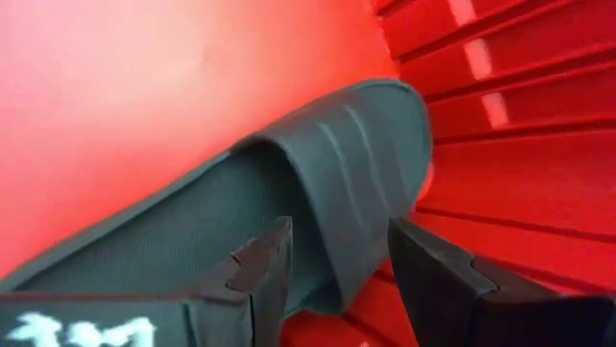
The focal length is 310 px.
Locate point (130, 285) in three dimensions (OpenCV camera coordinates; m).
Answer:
(-0.076, 0.047, 0.132)

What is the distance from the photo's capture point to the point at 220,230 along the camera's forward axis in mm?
149

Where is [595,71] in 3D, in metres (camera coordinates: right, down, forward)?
(0.126, -0.045, 0.136)

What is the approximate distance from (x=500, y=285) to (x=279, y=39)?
15.4 cm

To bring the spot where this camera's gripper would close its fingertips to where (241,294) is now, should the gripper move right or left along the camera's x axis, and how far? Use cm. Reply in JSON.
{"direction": "left", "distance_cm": 2.3}

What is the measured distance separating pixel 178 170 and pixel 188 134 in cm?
1.8

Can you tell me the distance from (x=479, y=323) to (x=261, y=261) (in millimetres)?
45

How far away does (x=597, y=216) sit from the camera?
145 millimetres

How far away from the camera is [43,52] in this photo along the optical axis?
12.2cm

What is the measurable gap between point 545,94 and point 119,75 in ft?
0.659

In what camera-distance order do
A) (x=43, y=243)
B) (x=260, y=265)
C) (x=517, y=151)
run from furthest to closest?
(x=517, y=151), (x=43, y=243), (x=260, y=265)

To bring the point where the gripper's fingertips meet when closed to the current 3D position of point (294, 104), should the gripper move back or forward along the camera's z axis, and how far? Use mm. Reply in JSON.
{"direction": "forward", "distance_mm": 63}

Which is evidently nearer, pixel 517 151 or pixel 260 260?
pixel 260 260

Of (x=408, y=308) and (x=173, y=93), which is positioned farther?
(x=173, y=93)

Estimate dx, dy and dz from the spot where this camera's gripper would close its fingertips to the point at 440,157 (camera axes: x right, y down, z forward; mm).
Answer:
(79, -30, 103)

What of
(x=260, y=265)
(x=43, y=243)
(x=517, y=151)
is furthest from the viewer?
(x=517, y=151)

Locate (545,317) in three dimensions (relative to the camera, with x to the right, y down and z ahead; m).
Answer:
(0.033, 0.020, 0.043)

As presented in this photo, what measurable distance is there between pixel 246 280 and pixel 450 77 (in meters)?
0.175

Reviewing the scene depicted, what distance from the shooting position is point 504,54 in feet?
0.521

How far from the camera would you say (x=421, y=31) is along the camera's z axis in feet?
0.608

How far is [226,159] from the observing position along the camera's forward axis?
150 millimetres

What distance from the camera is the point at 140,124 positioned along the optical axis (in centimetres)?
13.9

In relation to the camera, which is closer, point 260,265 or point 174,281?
point 260,265

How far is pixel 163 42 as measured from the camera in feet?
0.467

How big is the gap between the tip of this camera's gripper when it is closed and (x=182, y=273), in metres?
0.079

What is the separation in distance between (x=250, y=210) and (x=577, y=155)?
0.162m

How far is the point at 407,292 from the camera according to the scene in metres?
0.089
